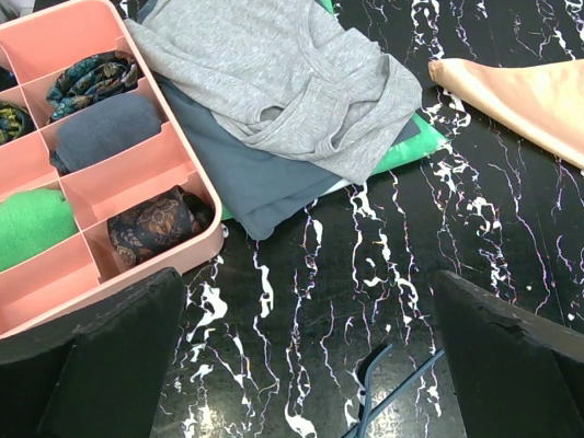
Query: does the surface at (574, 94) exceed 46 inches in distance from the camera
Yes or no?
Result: no
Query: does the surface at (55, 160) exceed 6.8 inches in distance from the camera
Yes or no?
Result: yes
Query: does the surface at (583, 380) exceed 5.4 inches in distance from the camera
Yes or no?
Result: no
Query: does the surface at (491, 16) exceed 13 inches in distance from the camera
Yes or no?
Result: yes
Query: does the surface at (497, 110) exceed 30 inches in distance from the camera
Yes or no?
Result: no
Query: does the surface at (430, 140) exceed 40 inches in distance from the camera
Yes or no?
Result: no
